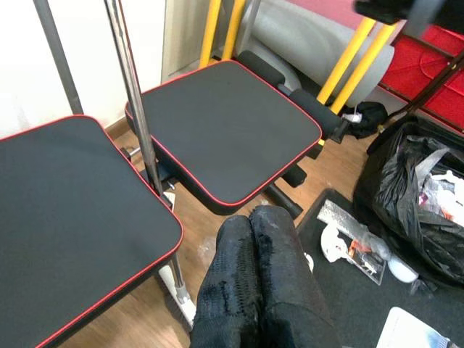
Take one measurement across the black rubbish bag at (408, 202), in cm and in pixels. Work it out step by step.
Real size ~ 48.4 cm
Endpoints: (408, 116), (408, 263)
Apparent size = 263 - 116 = 147 px
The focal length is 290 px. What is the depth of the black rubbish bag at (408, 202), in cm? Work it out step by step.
Depth = focal length * real size / apparent size = 290 * 48.4 / 147 = 95.5 cm
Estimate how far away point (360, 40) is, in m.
0.934
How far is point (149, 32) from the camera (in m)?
0.879
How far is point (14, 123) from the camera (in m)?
0.679
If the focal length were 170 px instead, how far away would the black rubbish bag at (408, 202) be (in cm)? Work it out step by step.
Depth = focal length * real size / apparent size = 170 * 48.4 / 147 = 56.0 cm
